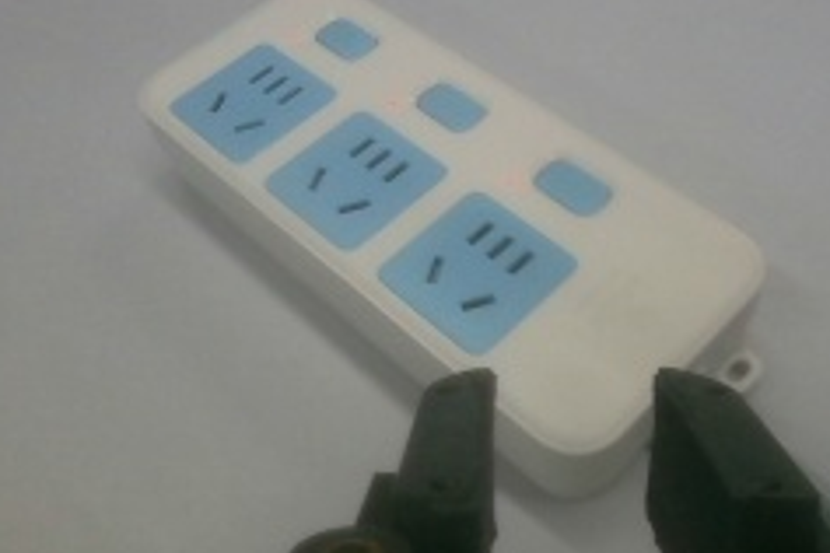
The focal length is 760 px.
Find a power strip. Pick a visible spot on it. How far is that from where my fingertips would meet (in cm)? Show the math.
Where the fingertips would meet: pixel (566, 425), depth ≈ 11.2 cm
Power strip: pixel (495, 246), depth ≈ 17.6 cm
Forward = object depth - fingertip depth = 17.6 - 11.2 = 6.4 cm
Right of the fingertips ≈ -1.1 cm
Down from the fingertips ≈ -3.8 cm
Distance = √(forward² + right² + down²) = √(6.4² + (-1.1)² + (-3.8)²) = 7.5 cm
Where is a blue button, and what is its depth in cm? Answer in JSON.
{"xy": [576, 190], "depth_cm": 18.3}
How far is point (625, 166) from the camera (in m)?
0.186
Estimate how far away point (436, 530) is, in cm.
7.2
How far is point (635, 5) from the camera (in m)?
0.259
